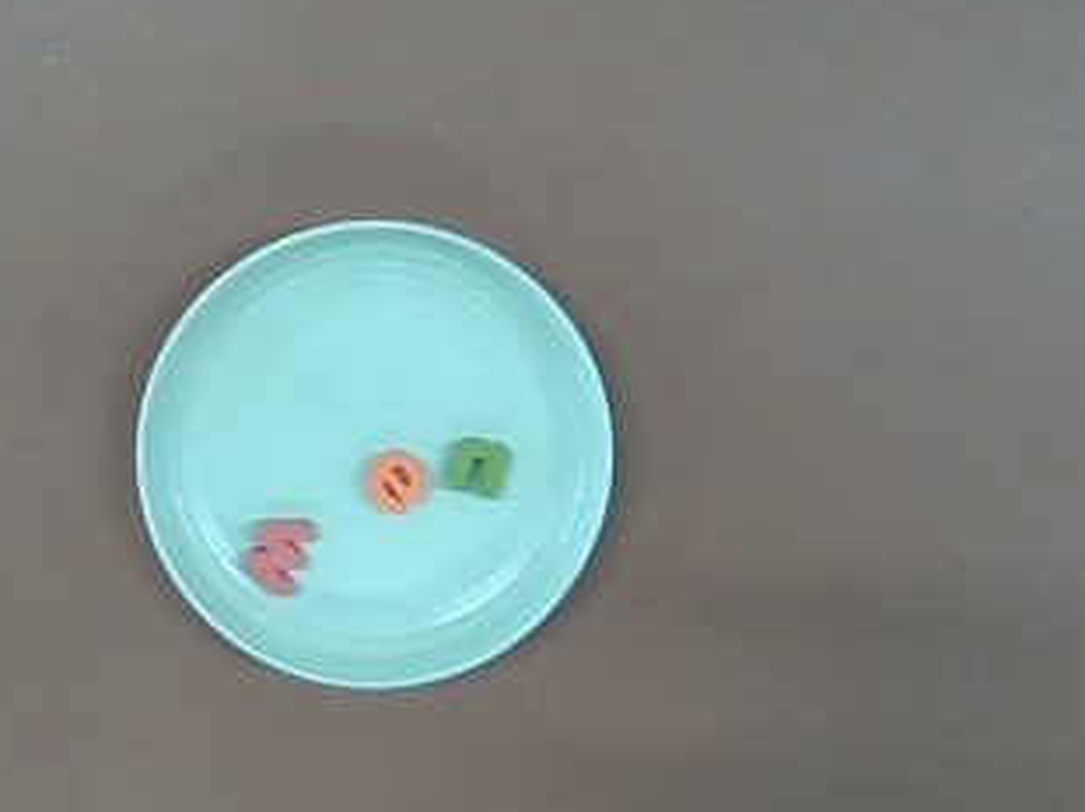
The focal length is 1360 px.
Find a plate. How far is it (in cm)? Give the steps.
Position in the image: (362, 341)
Endpoints: (138, 455), (610, 455)
Size in pixels = 610 − 138 = 472 px
True size ≈ 19.8 cm
Depth = focal length × true size ÷ size in pixels = 1360 × 19.8 ÷ 472 = 57.1 cm
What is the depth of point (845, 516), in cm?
59.2
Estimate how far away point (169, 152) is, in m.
0.56
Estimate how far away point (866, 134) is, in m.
0.55
